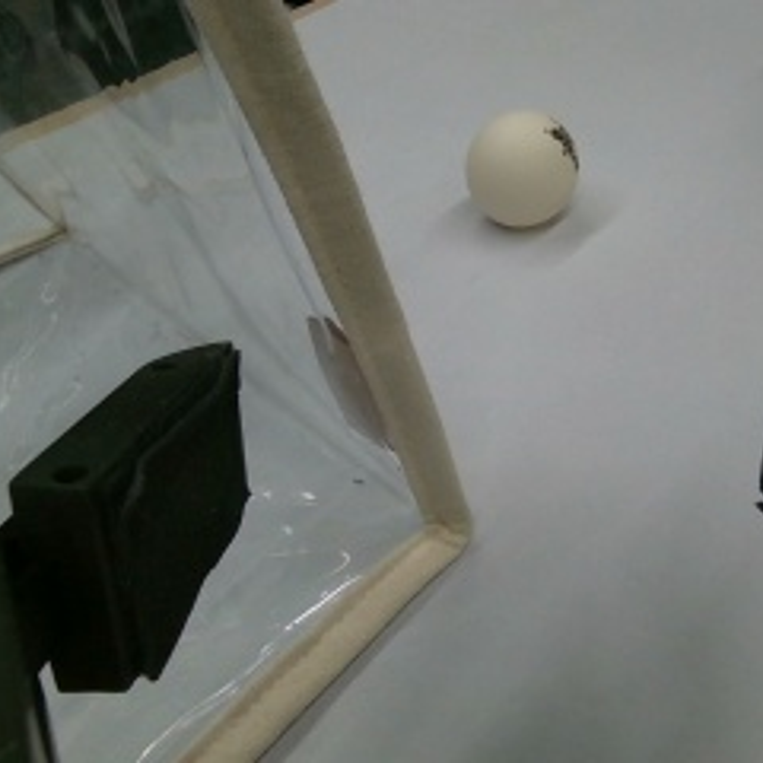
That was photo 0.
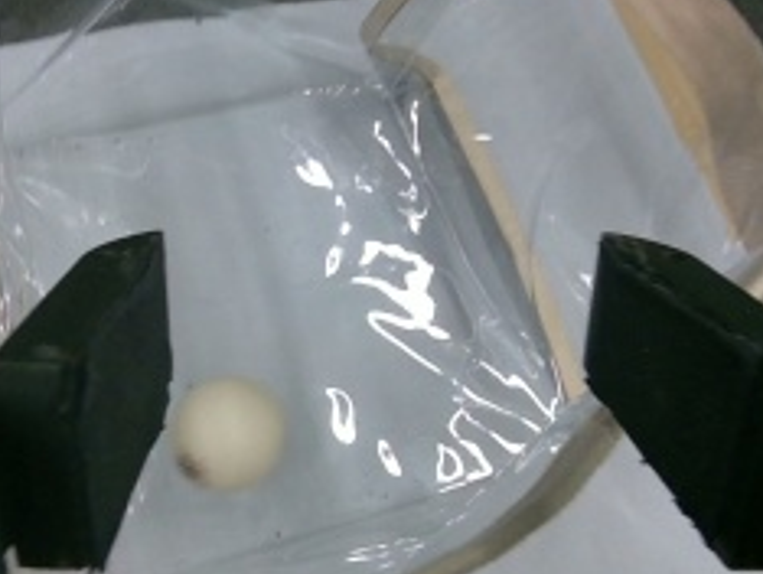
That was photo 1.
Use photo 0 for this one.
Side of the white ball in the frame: right.
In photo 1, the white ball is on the left.
